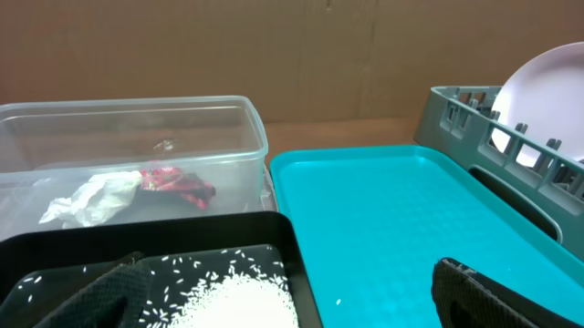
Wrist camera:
Prompt: From this vantage point, how far off is the spot at pixel (349, 310) in m? Round it.
Response: 0.27 m

Prompt: From this vantage point, how far off is the spot at pixel (79, 112) in m? Round it.
Response: 0.40 m

Prompt: From this vantage point, how far off is the spot at pixel (518, 141) in m? Round it.
Response: 0.39 m

Prompt: From this vantage point, how far off is the spot at pixel (430, 287) in m? Round it.
Response: 0.29 m

Prompt: From this vantage point, how far off is the spot at pixel (155, 39) in m? Round it.
Response: 0.51 m

